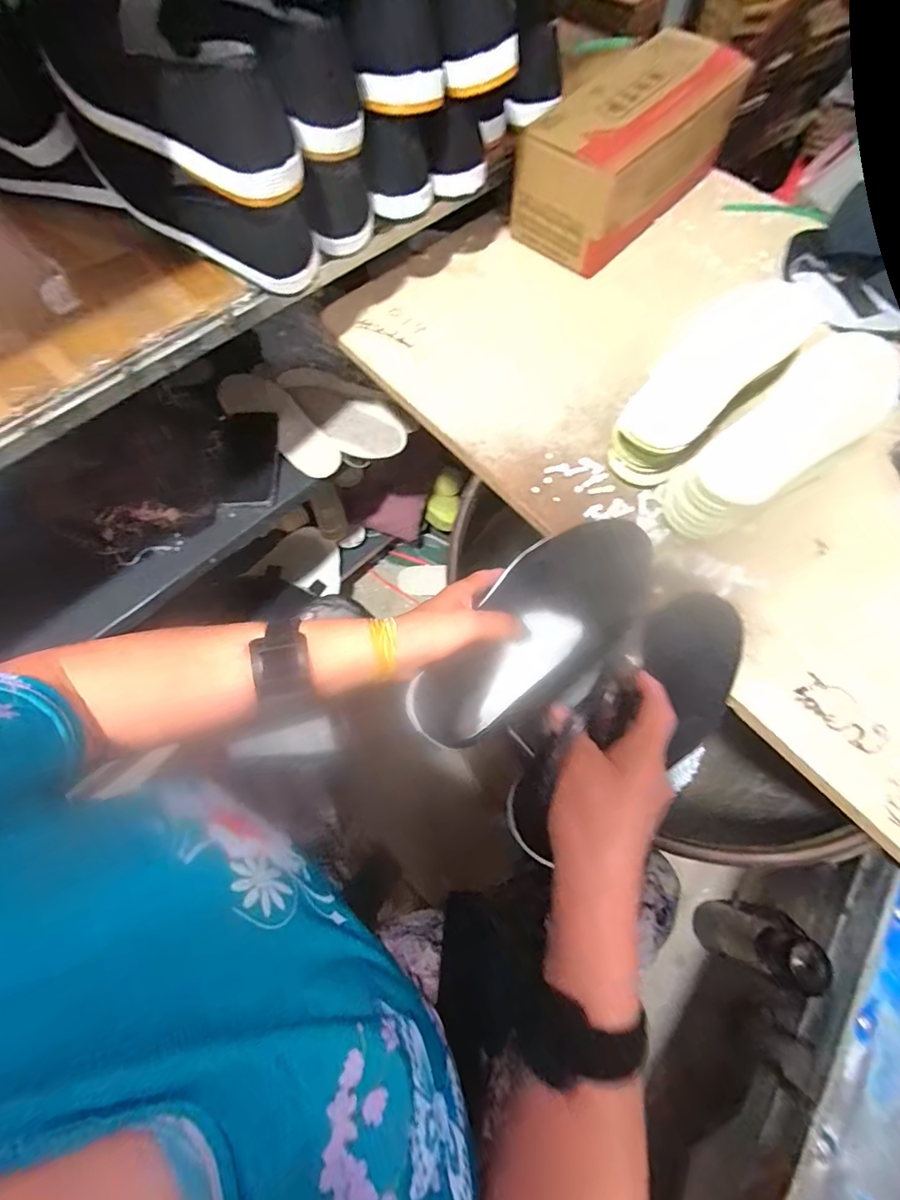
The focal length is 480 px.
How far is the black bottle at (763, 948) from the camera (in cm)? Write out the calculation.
Endpoints: (694, 911), (832, 979)
Physical span ≈ 24.2 cm
Span in the image = √((832 − 694)² + (979 − 911)²) = 154 px
Distance = focal length × physical span ÷ span in the image = 480 × 24.2 ÷ 154 = 75.4 cm
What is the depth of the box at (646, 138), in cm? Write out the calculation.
Endpoints: (520, 243), (727, 47)
Physical span ≈ 36.0 cm
Span in the image = √((727 − 520)² + (243 − 47)²) = 285 px
Distance = focal length × physical span ÷ span in the image = 480 × 36.0 ÷ 285 = 60.6 cm
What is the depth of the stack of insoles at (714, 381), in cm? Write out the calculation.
Endpoints: (610, 469), (801, 285)
Physical span ≈ 27.4 cm
Span in the image = √((801 − 610)² + (469 − 285)²) = 265 px
Distance = focal length × physical span ÷ span in the image = 480 × 27.4 ÷ 265 = 49.6 cm
